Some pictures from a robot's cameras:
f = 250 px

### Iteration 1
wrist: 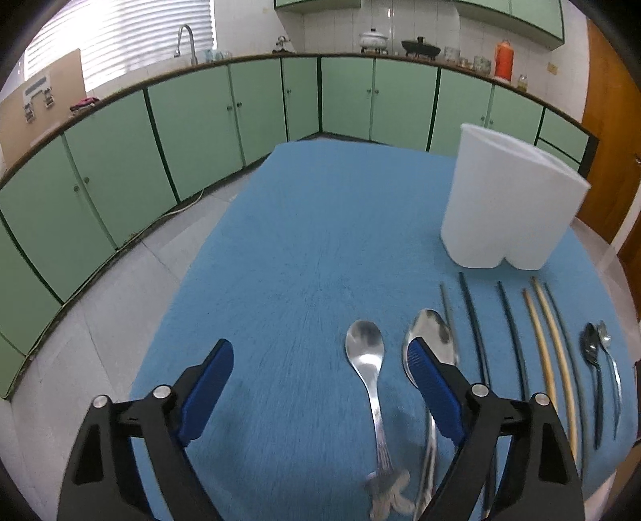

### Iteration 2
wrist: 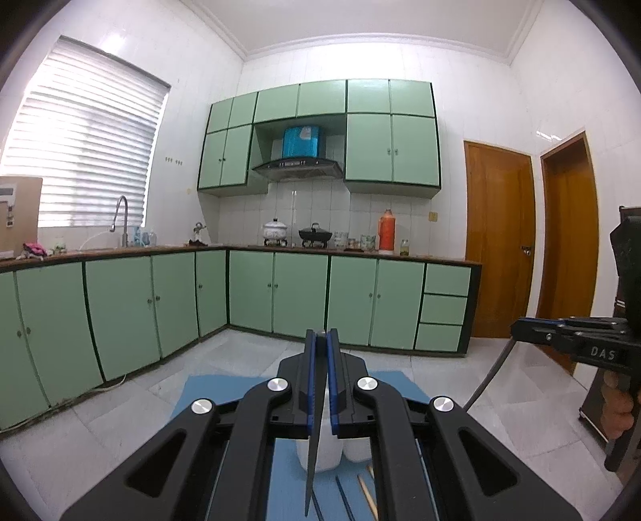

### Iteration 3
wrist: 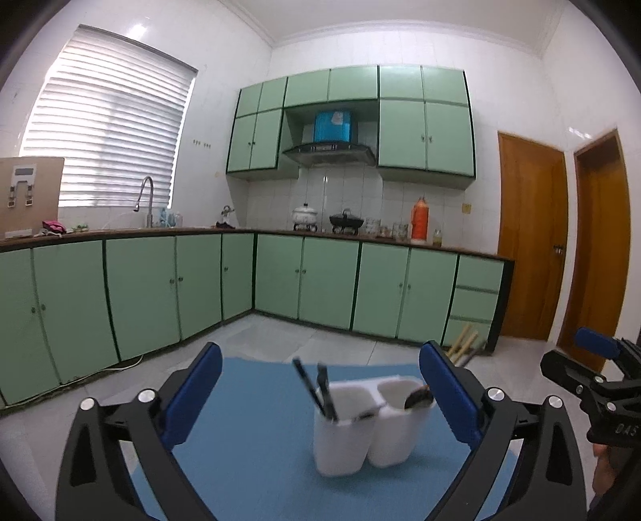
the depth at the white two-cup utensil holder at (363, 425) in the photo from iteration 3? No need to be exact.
About 9 inches.
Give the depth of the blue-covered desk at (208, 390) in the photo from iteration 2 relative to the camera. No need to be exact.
I'd estimate 19 inches.
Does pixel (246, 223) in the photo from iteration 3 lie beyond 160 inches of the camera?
No
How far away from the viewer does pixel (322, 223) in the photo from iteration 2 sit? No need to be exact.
It's roughly 94 inches from the lens.
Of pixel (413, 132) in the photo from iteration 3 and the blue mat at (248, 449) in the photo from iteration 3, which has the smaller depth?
The blue mat at (248, 449) in the photo from iteration 3.
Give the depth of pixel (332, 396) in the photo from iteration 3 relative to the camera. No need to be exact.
Roughly 11 inches from the viewpoint.
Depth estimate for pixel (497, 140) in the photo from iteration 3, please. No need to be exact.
Roughly 65 inches from the viewpoint.
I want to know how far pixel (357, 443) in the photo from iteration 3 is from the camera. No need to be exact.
9 inches or so.
